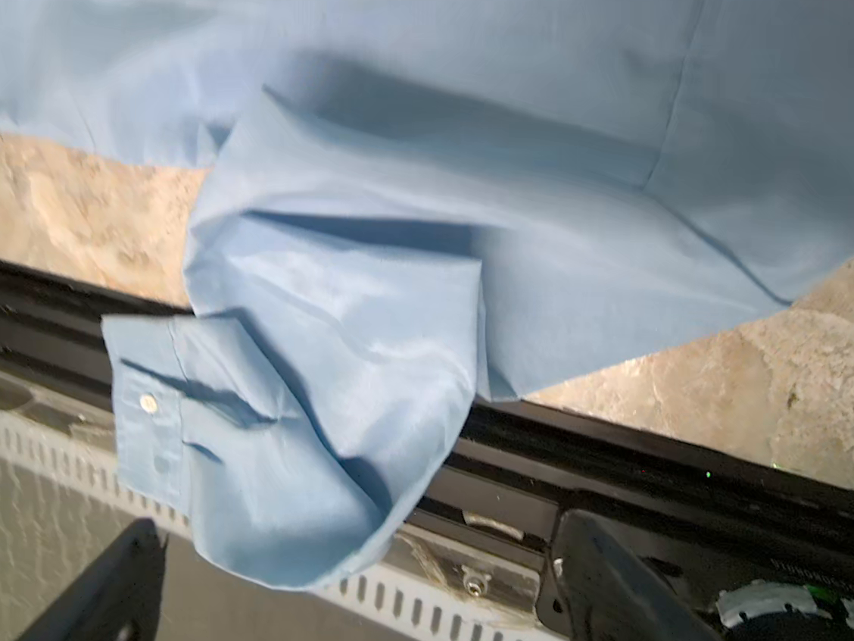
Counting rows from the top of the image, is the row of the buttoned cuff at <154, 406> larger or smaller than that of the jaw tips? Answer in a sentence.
The row number is smaller for the buttoned cuff at <154, 406>.
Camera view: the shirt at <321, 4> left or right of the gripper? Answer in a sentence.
For alignment with the shirt at <321, 4>, the direction of travel is left.
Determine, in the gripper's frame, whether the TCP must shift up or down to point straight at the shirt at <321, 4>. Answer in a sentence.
In the tool frame, pointing straight at the shirt at <321, 4> requires the gripper to move up.
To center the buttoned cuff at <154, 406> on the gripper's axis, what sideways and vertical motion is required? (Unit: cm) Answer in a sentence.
The sideways and vertical offset from the gripper's axis to the buttoned cuff at <154, 406> is 11.6 cm to the left and 12.2 cm down.
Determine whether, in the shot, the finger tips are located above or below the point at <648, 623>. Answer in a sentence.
The finger tips appear above the point at <648, 623> in the shot.
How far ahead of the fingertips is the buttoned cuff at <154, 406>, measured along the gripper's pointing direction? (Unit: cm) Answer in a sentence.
The remaining forward travel before the fingers are even with the buttoned cuff at <154, 406> is 16.9 cm.
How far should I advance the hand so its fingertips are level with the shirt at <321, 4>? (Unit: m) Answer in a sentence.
Projected onto the approach axis, the distance from the fingertips to the shirt at <321, 4> comes to 0.187 m.
